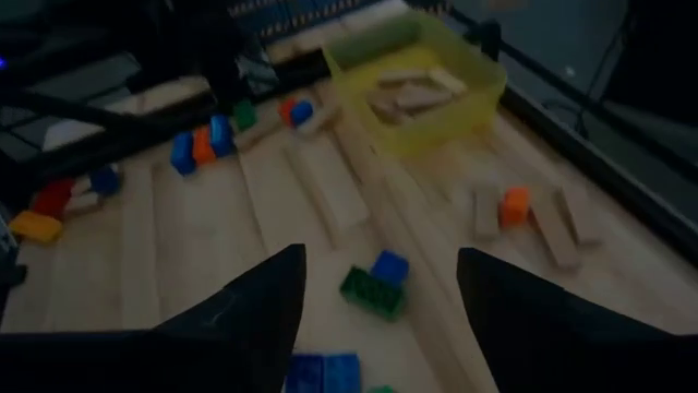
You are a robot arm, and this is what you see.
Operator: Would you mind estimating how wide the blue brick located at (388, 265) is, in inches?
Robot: 1.4 in
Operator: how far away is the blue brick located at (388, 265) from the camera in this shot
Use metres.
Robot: 0.377 m
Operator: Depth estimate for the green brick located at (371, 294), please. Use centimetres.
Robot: 36.2 cm
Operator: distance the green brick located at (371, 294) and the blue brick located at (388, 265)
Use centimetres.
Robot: 3.6 cm
